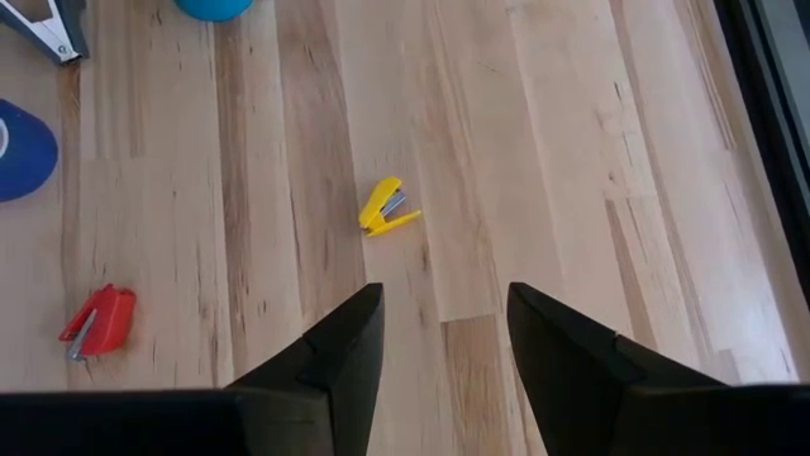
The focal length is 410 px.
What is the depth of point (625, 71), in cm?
32.3
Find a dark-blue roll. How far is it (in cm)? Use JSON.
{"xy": [29, 150], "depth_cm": 24.7}
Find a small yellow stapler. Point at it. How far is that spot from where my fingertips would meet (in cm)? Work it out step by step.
Where the fingertips would meet: at (452, 298), depth: about 10.9 cm
Small yellow stapler: at (386, 198), depth: about 26.7 cm
Forward = object depth - fingertip depth = 26.7 - 10.9 = 15.8 cm
Right of the fingertips: about -2.7 cm
Down from the fingertips: about -3.8 cm
Total distance = sqrt(forward^2 + right^2 + down^2) = sqrt(15.8^2 + (-2.7)^2 + (-3.8)^2) = 16.5 cm
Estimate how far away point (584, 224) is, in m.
0.29
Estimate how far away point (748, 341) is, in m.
0.29
